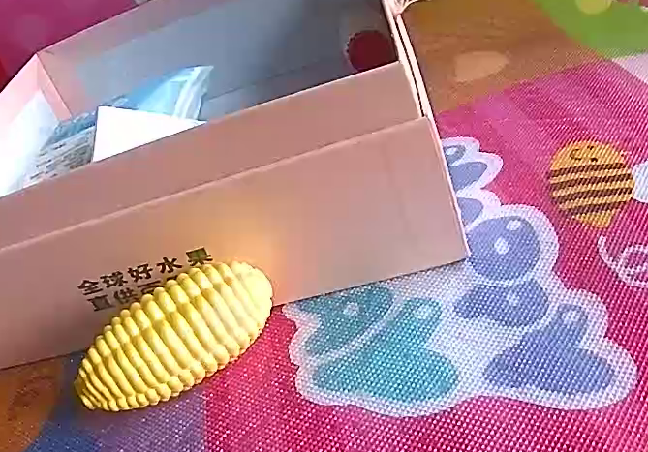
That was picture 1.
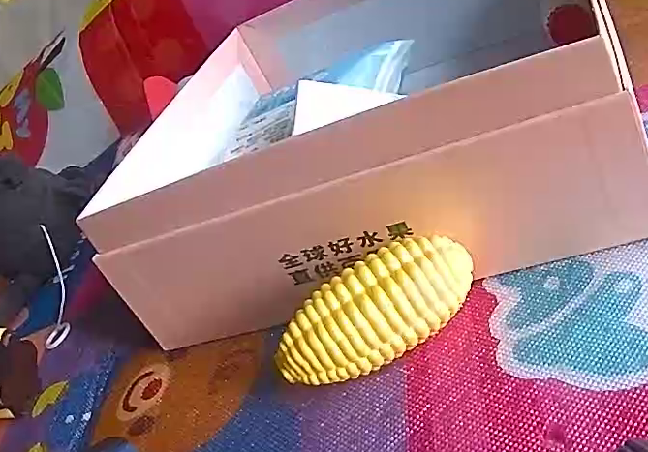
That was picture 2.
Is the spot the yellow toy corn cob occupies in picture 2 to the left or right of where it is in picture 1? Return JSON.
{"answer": "right"}
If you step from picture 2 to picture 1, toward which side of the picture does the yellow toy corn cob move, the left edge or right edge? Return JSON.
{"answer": "left edge"}
